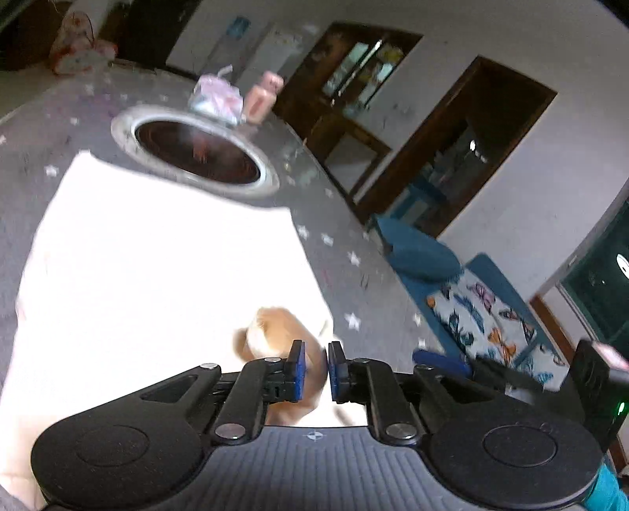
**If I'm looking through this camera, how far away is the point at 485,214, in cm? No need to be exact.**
About 173 centimetres

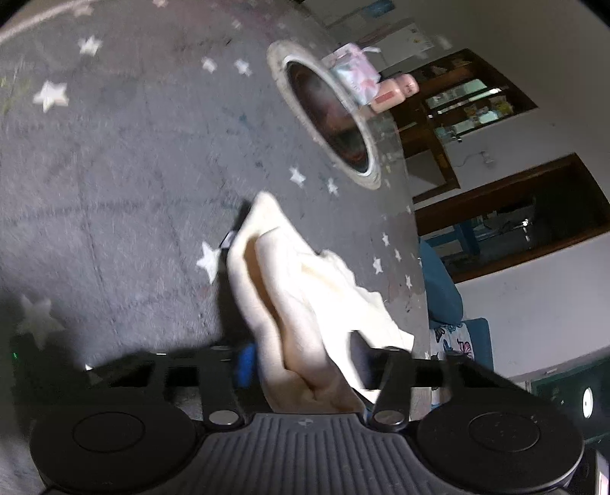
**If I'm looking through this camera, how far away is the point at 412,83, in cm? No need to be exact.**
About 62 centimetres

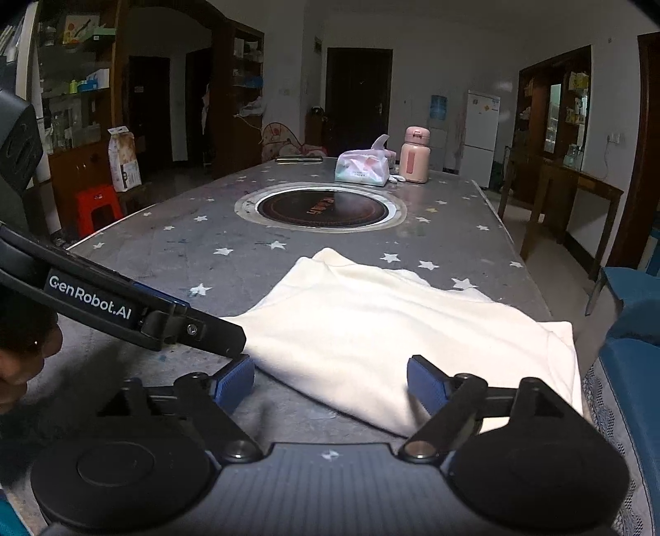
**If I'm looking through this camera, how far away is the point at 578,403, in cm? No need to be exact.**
About 16 centimetres

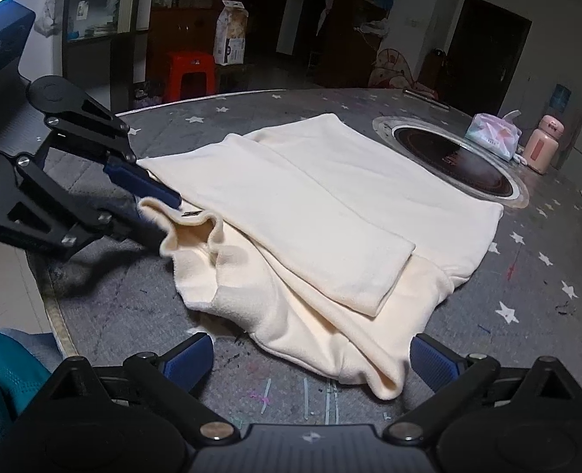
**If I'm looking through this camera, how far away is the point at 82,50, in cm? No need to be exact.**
About 124 centimetres

